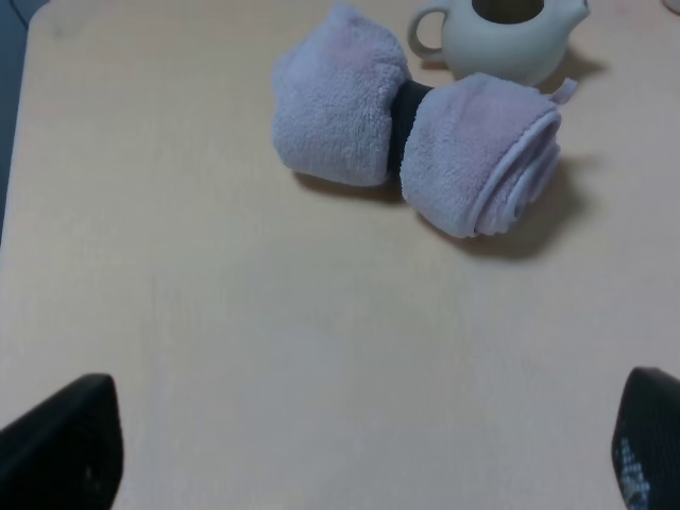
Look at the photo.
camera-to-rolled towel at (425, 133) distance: 378 mm
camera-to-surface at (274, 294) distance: 409 mm
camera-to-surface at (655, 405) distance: 111 mm
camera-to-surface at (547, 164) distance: 384 mm
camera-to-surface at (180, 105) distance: 499 mm
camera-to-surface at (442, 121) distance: 372 mm
